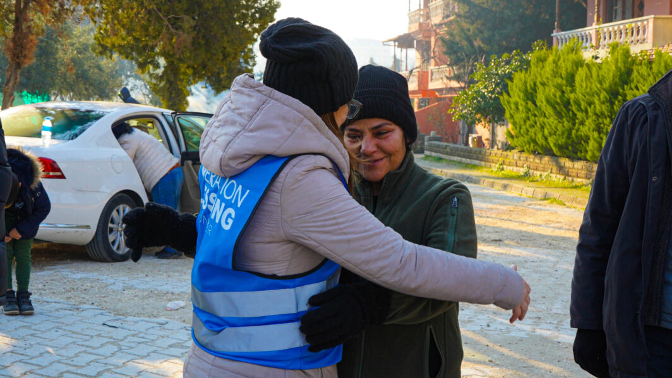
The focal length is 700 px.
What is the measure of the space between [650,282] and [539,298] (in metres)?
4.65

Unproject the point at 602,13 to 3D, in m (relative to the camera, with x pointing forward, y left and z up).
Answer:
(24.97, -9.56, 6.31)

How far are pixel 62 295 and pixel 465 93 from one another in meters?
18.4

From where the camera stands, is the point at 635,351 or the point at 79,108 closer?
the point at 635,351

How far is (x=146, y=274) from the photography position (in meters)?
7.30

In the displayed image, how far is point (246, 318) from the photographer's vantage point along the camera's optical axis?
1755mm

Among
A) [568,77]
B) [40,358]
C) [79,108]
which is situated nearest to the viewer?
[40,358]

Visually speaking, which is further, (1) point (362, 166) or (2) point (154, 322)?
(2) point (154, 322)

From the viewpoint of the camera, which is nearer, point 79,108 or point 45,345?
point 45,345

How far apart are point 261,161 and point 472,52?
31.3m

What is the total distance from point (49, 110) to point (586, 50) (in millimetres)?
18231

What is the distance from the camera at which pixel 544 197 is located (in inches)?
600

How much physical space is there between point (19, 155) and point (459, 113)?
62.2 ft

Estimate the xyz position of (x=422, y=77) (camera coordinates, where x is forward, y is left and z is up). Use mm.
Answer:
(40625, -5074, 6495)

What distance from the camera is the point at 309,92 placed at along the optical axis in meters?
1.80

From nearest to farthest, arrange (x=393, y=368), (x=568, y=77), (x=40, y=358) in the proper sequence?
(x=393, y=368)
(x=40, y=358)
(x=568, y=77)

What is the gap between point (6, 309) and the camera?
18.1 ft

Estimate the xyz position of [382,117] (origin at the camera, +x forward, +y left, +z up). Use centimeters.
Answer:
(245, -16, 25)

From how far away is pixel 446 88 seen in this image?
120 feet

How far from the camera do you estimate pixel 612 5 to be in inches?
987

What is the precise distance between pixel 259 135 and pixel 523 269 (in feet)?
23.0

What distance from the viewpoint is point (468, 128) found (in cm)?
2648

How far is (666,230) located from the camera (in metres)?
2.27
